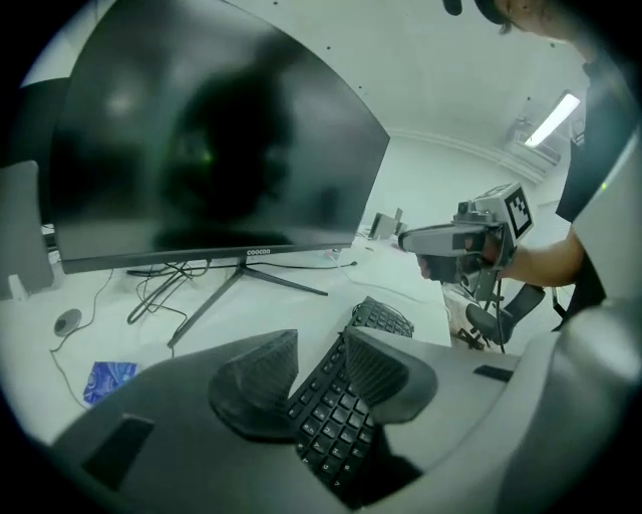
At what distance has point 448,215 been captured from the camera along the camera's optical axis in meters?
2.486

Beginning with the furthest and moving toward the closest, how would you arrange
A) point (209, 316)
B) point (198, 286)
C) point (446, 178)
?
point (446, 178)
point (198, 286)
point (209, 316)

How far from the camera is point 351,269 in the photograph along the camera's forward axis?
0.577m

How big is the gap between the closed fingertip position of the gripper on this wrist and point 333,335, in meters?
0.182

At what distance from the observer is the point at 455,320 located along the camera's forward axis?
1.600 metres

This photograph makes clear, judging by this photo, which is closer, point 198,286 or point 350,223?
point 198,286

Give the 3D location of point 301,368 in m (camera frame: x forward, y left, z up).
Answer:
(0.190, 0.031, -0.165)

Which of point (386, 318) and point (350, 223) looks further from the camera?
point (350, 223)

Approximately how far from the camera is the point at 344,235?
44.2cm

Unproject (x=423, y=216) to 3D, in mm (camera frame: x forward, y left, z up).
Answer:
(2766, -2096, 818)

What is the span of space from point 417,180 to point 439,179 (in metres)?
0.459

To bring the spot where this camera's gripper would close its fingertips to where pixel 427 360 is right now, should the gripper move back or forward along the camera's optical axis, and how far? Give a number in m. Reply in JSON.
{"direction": "back", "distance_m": 0.059}

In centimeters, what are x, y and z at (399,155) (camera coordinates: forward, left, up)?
(274.0, -167.0, 218.9)

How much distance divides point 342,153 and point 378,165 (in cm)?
16.7

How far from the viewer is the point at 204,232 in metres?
0.178

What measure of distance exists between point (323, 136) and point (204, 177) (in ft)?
0.676

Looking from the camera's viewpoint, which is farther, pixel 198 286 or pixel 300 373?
pixel 198 286

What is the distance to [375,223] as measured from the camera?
4.061 feet

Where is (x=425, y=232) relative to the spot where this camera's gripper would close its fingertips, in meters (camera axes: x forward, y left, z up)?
(0.046, -0.112, 0.080)

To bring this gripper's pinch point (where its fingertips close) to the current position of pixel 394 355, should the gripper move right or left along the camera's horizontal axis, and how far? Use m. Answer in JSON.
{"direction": "right", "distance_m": 0.027}

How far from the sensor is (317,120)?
0.205 meters

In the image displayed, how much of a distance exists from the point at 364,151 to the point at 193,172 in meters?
0.351

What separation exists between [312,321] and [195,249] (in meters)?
0.238

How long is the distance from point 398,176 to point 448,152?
1.209m

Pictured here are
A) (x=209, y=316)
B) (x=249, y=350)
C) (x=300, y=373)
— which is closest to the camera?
(x=249, y=350)

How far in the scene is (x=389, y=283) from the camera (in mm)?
540

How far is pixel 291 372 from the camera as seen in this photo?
0.103 m
